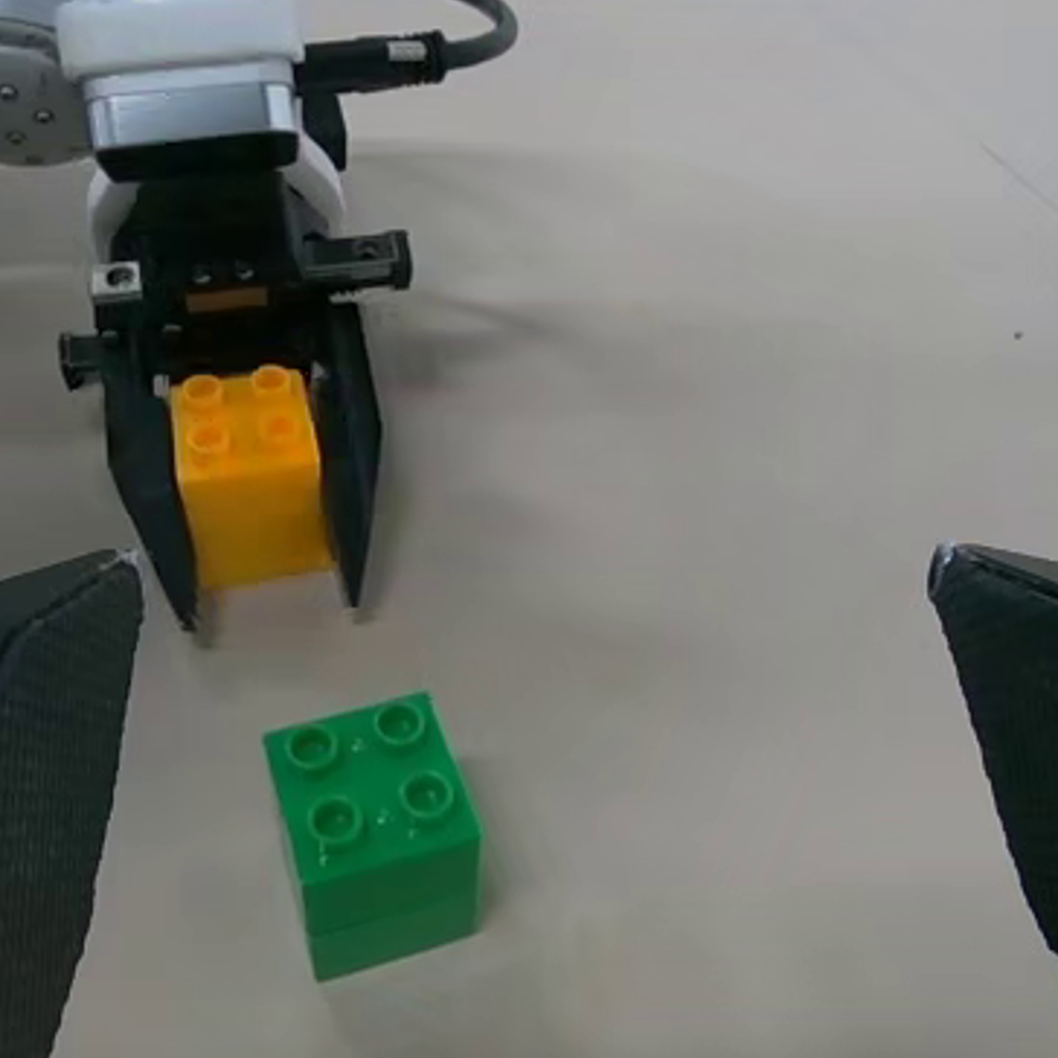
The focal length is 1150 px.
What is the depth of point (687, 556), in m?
0.268
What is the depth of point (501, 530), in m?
0.275
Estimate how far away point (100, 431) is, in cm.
30.4
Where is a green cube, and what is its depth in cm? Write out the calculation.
Location: (382, 832)
Endpoints: (287, 856), (473, 809)
Size in the image = √((473 - 287)² + (856 - 809)²) = 192 px
Physical size ≈ 3.0 cm
Distance from the camera = focal length · physical size / size in the image = 1150 · 3.0 / 192 = 18.0 cm
